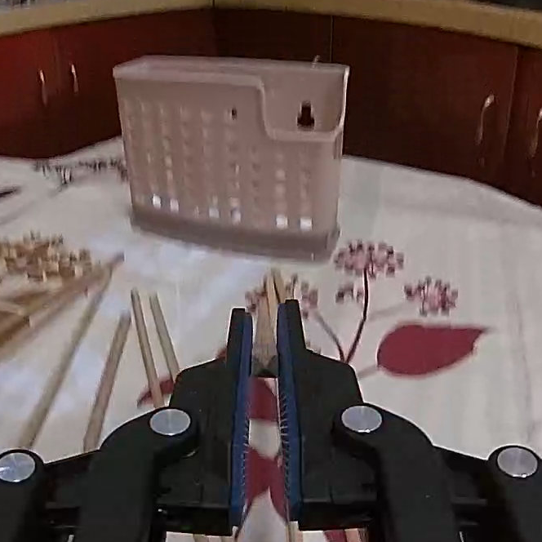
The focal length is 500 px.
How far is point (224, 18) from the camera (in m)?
1.070
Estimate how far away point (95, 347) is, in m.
0.308
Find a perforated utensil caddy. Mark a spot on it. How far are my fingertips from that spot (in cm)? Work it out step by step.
Where the fingertips would meet: pixel (265, 338), depth ≈ 12.9 cm
Perforated utensil caddy: pixel (233, 145), depth ≈ 37.8 cm
Ahead = object depth − fingertip depth = 37.8 − 12.9 = 24.9 cm
Right of the fingertips ≈ -2.2 cm
Down from the fingertips ≈ -7.8 cm
Total distance = √(ahead² + right² + down²) = √(24.9² + (-2.2)² + (-7.8)²) = 26.2 cm
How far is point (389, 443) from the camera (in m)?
0.067
